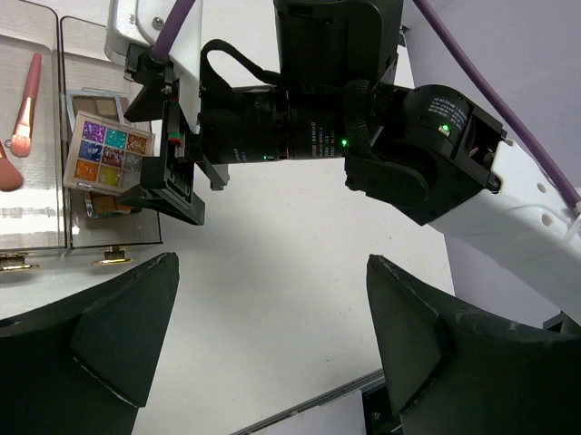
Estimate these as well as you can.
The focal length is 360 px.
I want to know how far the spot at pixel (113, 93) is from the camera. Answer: 14.6 inches.
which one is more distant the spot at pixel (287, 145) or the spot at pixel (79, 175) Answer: The spot at pixel (79, 175).
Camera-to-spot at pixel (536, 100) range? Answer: 26.9 inches.
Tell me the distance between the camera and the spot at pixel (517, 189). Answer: 8.5 inches.
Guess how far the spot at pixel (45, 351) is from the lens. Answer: 2.7 inches.
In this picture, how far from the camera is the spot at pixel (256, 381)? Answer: 17.7 inches.
